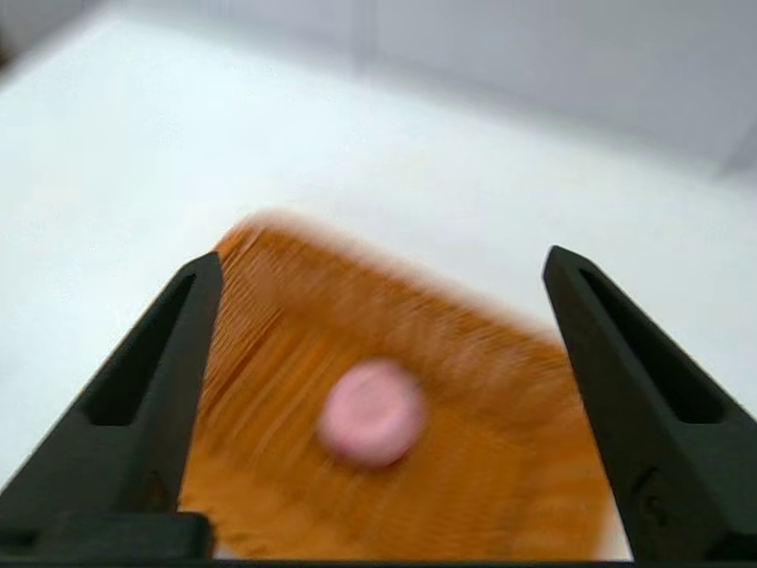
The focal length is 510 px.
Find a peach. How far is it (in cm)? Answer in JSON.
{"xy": [371, 410], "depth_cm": 31.4}
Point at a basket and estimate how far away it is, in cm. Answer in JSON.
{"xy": [508, 442], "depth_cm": 34.1}
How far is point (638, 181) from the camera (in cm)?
47.4
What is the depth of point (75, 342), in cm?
41.6
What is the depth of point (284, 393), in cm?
37.4
